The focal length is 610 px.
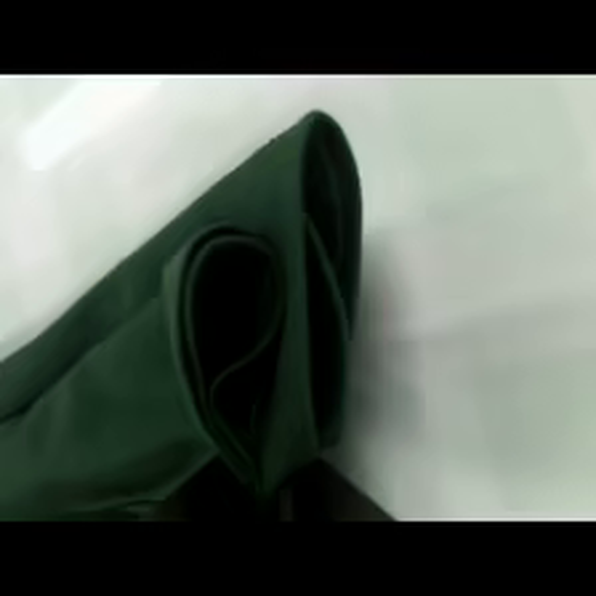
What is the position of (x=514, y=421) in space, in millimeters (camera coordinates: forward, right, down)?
(159, 67, 24)

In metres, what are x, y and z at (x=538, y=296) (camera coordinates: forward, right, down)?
(0.152, 0.070, -0.009)

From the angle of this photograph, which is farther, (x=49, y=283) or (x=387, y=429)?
(x=49, y=283)

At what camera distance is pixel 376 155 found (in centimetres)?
17.2

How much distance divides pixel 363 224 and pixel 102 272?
0.118 metres

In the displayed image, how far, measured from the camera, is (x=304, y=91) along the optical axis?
0.183 metres

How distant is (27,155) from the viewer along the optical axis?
27.2 cm

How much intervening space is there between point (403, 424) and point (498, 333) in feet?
0.126

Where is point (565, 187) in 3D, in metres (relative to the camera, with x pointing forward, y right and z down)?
(0.146, 0.073, -0.034)

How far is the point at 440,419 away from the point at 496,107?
83 millimetres

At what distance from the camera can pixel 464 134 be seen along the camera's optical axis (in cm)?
15.9

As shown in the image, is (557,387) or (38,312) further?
(38,312)

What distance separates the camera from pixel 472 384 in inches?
6.48

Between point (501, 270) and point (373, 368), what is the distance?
0.046 metres

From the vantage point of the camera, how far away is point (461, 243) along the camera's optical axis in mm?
159

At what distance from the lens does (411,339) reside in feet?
0.569

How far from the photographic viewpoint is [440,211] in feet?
0.529

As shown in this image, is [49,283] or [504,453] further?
[49,283]

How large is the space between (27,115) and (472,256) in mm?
206

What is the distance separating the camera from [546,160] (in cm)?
14.8

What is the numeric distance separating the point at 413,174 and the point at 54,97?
167 mm
